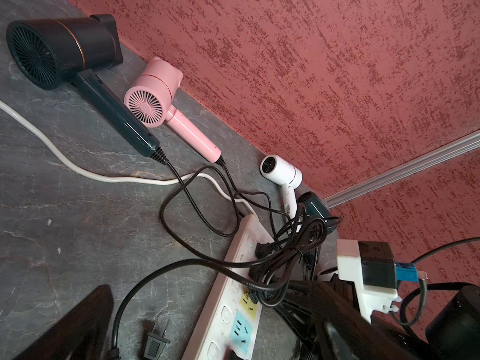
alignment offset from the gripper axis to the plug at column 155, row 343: 5.6 centimeters left, 14.5 centimeters down
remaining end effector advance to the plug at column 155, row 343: 5.1 centimeters
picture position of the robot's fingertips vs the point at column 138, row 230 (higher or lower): lower
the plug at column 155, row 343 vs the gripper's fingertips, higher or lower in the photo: lower
